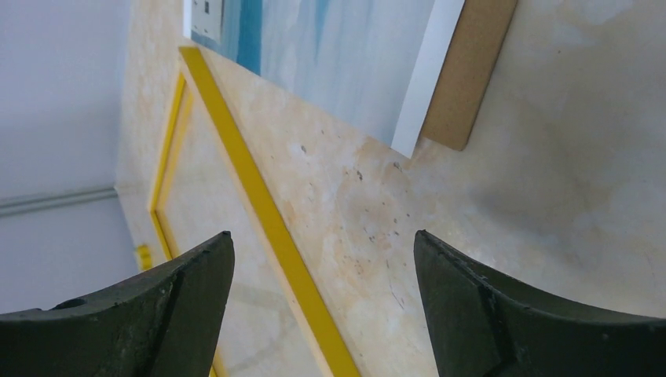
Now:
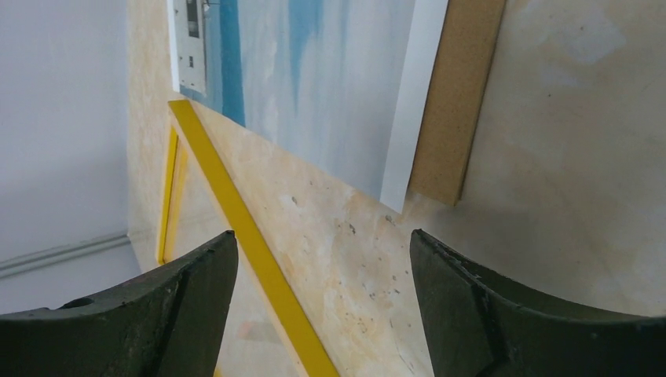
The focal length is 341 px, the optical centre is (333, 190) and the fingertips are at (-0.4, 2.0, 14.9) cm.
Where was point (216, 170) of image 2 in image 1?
[224, 119]
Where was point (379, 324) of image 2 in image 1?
[376, 265]
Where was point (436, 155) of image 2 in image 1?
[450, 104]
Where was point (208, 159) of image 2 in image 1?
[217, 107]
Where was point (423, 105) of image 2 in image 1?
[444, 57]
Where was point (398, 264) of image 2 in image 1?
[400, 207]
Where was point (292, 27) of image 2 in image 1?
out of view
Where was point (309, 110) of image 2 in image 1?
[329, 59]
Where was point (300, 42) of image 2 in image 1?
out of view
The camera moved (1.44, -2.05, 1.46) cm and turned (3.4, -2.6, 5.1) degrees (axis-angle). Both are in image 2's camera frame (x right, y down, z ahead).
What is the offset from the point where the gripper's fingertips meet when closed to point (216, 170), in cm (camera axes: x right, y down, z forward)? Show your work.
Match in image 1: (224, 119)
Lens distortion: small
Corrected for the turn = (224, 119) rotated by (-3.4, 2.6, -5.1) degrees = (237, 150)
Parallax in x = 237 - 216 = 21 px
Pixels from centre = 237 - 333 = -96 px
Depth = (focal length · move right - pixels from centre · move ahead) / parallax = (341 · 1.44 - (-96) · 1.46) / 21 = (491.04 - (-140.16)) / 21 = 631.2 / 21 = 30.1 cm
Right of the camera = (x - centre x) · depth / focal length = (216 - 333) · 30.1 / 341 = -10.3 cm
Down from the camera = (y - centre y) · depth / focal length = (170 - 190) · 30.1 / 341 = -1.8 cm
From the fingertips = (right, down, depth) - fingertips = (-10.3, -1.8, 30.1) - (-0.4, 2.0, 14.9) = (-9.9, -3.8, 15.2) cm
Between the fingers? no
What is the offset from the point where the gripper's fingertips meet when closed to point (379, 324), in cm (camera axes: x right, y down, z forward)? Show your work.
Match in image 1: (376, 265)
Lens distortion: small
Corrected for the turn = (376, 265) rotated by (-3.4, 2.6, -5.1) degrees = (400, 282)
Parallax in y = 282 - 324 = -42 px
Pixels from centre = 282 - 190 = 92 px
Depth = (focal length · move down - pixels from centre · move ahead) / parallax = (341 · (-2.05) - 92 · 1.46) / (-42) = (-699.05 - 134.32) / (-42) = -833.37 / (-42) = 19.8 cm
Right of the camera = (x - centre x) · depth / focal length = (379 - 333) · 19.8 / 341 = 2.7 cm
Down from the camera = (y - centre y) · depth / focal length = (324 - 190) · 19.8 / 341 = 7.8 cm
From the fingertips = (right, down, depth) - fingertips = (2.7, 7.8, 19.8) - (-0.4, 2.0, 14.9) = (3.1, 5.8, 4.9) cm
Between the fingers? no
